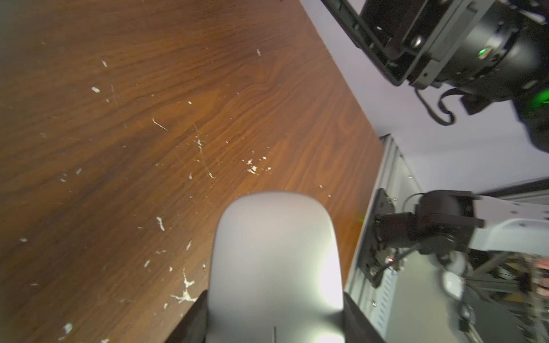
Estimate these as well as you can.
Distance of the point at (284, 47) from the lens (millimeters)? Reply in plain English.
About 368 millimeters from the camera.

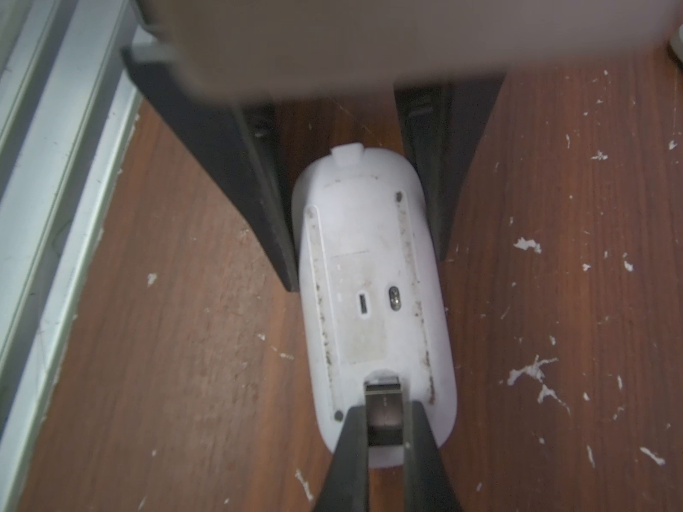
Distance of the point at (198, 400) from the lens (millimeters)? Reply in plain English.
About 125 millimeters from the camera.

